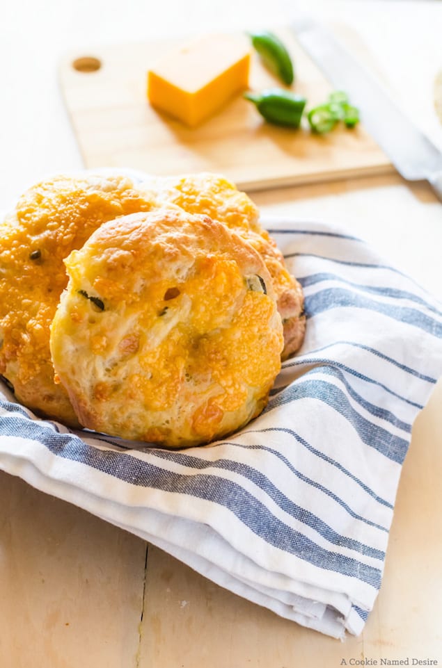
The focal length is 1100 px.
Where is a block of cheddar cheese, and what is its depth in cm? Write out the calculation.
Position in the image: (200, 77)
Edge pixels: (152, 106), (249, 47)
Size in pixels = sqrt((249 - 152)^2 + (106 - 47)^2) = 114 px
True size ≈ 9.2 cm
Distance from the camera = focal length * true size / size in pixels = 1100 * 9.2 / 114 = 88.8 cm
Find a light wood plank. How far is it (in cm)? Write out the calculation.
Position in the image: (219, 137)
Edge pixels: (66, 101), (389, 162)
Size in pixels = sqrt((389 - 66)^2 + (162 - 101)^2) = 329 px
True size ≈ 26.5 cm
Distance from the camera = focal length * true size / size in pixels = 1100 * 26.5 / 329 = 88.6 cm
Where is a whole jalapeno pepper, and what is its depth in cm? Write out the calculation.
Position in the image: (278, 106)
Edge pixels: (244, 94), (301, 114)
Size in pixels = sqrt((301 - 244)^2 + (114 - 94)^2) = 60 px
True size ≈ 4.9 cm
Distance from the camera = focal length * true size / size in pixels = 1100 * 4.9 / 60 = 89.8 cm
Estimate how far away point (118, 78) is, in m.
0.940
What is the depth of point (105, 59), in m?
0.955
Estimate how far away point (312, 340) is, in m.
0.683
